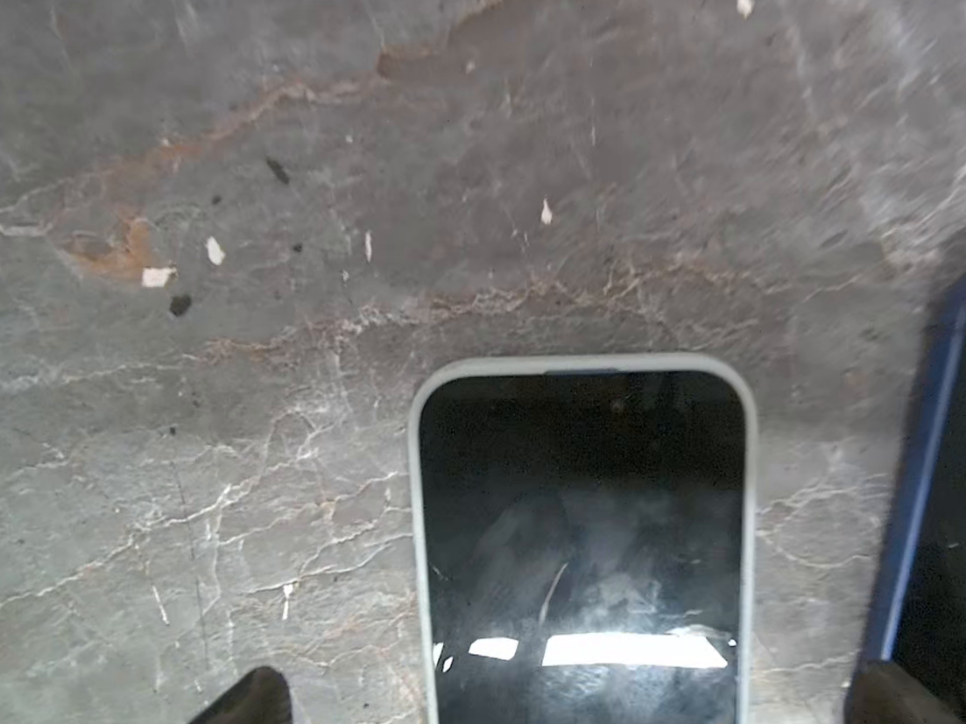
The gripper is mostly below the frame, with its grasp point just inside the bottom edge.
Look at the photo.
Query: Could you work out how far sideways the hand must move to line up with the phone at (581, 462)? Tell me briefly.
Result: For the phone at (581, 462): 0.4 cm right.
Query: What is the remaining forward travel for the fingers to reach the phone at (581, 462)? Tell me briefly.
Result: 5.2 cm along the approach axis.
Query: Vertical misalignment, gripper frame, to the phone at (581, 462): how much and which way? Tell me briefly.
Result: The phone at (581, 462) is 0.9 cm up.
